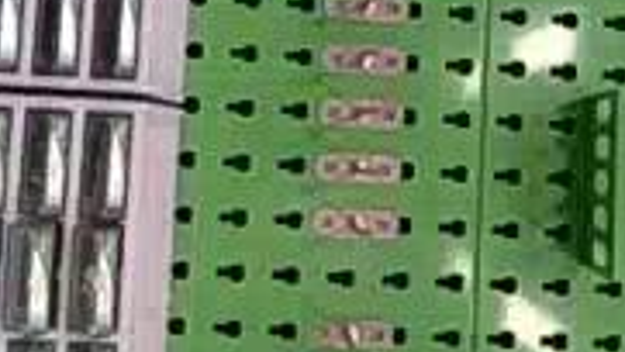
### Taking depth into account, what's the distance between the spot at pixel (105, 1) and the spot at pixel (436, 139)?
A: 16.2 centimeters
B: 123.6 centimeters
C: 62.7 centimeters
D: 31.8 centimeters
D

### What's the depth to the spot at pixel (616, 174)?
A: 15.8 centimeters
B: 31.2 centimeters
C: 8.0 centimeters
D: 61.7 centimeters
D

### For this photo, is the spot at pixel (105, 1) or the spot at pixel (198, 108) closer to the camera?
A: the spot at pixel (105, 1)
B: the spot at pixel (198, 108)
A

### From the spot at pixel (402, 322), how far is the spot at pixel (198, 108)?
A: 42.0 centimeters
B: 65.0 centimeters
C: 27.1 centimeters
C

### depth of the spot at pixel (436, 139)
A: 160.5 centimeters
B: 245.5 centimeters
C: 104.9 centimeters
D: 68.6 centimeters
D

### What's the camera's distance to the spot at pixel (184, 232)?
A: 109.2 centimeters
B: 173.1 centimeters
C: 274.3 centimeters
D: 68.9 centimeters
D

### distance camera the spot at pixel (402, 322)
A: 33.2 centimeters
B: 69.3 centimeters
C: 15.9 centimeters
B

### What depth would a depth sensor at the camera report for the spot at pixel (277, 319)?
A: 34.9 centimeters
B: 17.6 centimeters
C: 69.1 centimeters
C

